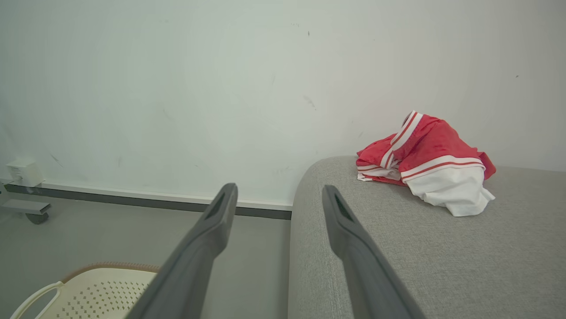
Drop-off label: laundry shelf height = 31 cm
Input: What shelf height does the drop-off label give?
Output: The label gives a laundry shelf height of 31 cm.
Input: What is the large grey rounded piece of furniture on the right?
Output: A grey sofa
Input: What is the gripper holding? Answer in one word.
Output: Nothing
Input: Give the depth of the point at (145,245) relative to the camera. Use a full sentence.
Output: The camera sees the point at (145,245) at a depth of 0.691 metres.
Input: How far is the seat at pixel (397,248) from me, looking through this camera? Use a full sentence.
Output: The scene depth at the seat at pixel (397,248) is 0.266 metres.
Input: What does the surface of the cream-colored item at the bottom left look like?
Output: It is covered in many small holes.
